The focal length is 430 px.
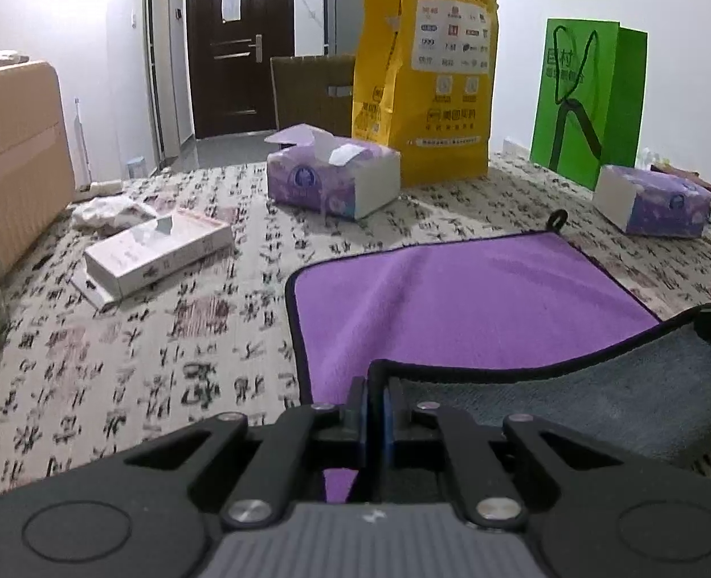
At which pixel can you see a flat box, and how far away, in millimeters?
[156,250], 363 millimeters

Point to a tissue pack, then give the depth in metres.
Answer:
[333,176], 0.442 metres

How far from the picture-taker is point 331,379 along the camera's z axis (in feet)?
0.811

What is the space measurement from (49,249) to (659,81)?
1257 millimetres

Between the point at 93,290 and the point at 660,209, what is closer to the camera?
the point at 93,290

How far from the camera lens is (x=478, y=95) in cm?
51.0

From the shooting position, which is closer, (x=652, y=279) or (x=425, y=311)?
(x=425, y=311)

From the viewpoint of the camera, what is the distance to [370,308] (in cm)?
30.5

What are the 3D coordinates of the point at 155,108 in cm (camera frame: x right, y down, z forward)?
(-178.2, -157.6, 322.1)

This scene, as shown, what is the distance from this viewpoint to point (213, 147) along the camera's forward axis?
12.920 ft

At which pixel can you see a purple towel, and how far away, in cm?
(458,296), 32.4 cm

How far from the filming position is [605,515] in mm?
50

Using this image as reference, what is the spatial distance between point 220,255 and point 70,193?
352 mm

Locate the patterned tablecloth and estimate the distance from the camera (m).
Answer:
(122, 358), 0.271 m

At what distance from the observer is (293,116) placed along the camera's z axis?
1195 mm

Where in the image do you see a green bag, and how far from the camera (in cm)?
[589, 96], 53.6 cm

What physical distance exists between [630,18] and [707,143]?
0.417 m

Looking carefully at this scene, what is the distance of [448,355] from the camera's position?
267 mm

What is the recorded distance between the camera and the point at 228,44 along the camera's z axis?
3.892 meters

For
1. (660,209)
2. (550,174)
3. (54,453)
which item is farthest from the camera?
(550,174)

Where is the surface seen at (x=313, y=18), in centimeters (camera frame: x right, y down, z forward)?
(-47.9, -286.9, 386.0)

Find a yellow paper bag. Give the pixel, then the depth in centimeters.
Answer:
(430, 73), 46.5 centimeters

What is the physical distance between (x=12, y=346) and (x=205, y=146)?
4208 mm
